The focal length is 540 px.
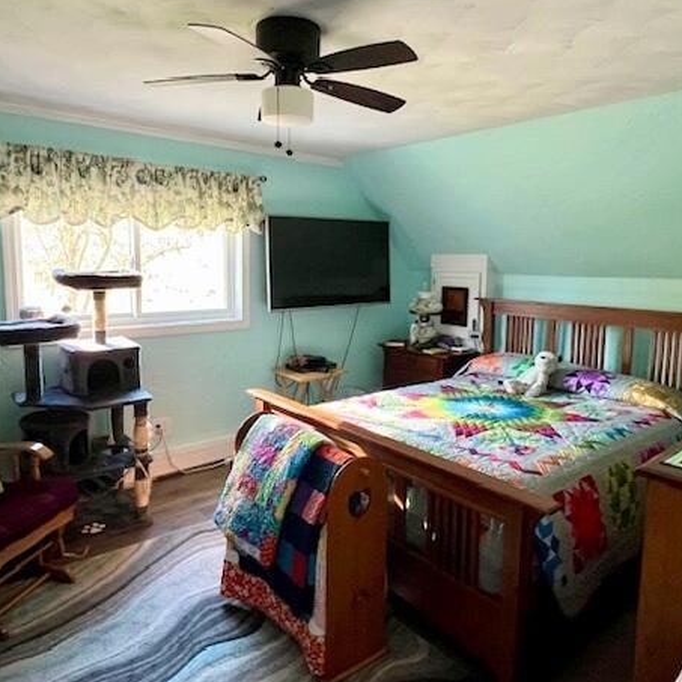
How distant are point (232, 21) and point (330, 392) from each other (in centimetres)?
308

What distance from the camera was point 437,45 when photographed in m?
2.04

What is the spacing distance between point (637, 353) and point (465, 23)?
8.69ft

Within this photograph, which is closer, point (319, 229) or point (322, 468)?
point (322, 468)

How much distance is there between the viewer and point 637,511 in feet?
7.79

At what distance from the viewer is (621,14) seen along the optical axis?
175cm

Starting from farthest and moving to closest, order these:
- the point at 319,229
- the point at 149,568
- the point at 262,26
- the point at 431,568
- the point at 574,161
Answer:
the point at 319,229 > the point at 574,161 > the point at 149,568 > the point at 431,568 > the point at 262,26

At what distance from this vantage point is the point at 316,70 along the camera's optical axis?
1766 mm

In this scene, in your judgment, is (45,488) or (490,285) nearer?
(45,488)

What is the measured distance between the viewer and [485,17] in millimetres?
1795

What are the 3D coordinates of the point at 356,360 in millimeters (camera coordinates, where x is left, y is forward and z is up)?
(-129, 4762, -166)

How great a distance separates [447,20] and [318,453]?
5.17 feet

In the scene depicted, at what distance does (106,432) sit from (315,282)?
1.83 m

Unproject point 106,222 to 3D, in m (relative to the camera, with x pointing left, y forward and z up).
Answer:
(1.44, 3.25, 0.73)

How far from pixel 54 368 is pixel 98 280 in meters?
0.70

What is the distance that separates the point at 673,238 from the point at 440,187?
5.09 ft

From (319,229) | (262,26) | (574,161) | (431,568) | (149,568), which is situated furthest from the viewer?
(319,229)

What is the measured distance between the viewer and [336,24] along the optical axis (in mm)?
1849

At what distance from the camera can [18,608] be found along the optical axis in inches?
89.9

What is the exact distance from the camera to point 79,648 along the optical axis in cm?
208

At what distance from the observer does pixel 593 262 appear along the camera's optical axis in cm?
373

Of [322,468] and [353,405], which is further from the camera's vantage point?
[353,405]

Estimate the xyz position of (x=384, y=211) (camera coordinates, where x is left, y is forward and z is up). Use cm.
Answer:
(-38, 465, 113)
